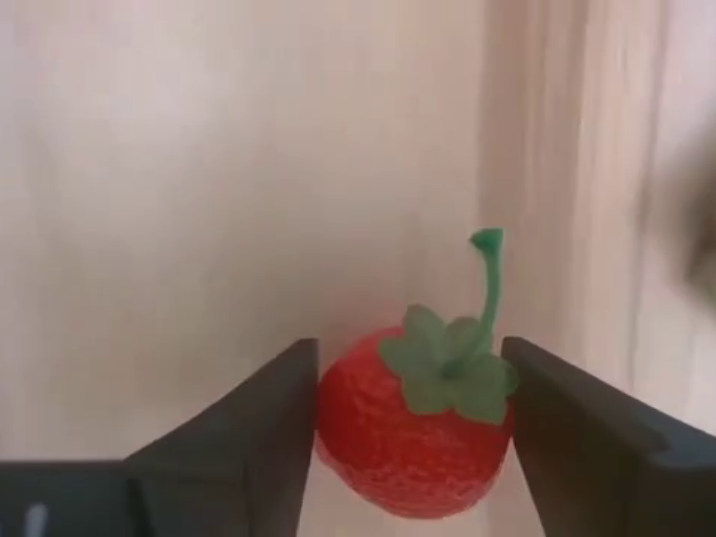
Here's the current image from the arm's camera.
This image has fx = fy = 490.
<question>Sideways distance, fingertips to the red toy strawberry seen at (412,424)?</question>
<answer>left: 0.2cm</answer>
